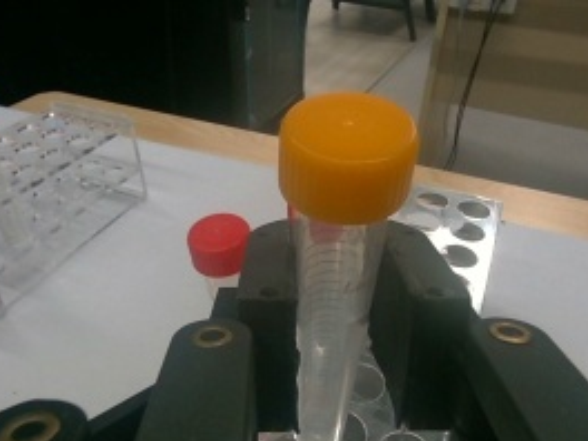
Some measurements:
Would a gripper moving from the orange cap at pixel x=348, y=139 to the red cap at pixel x=217, y=234 need to go leftward in the frame?
yes
Reading this photo left to right like a line of text, which comes first, the red cap at pixel x=217, y=234 or the orange cap at pixel x=348, y=139?
the red cap
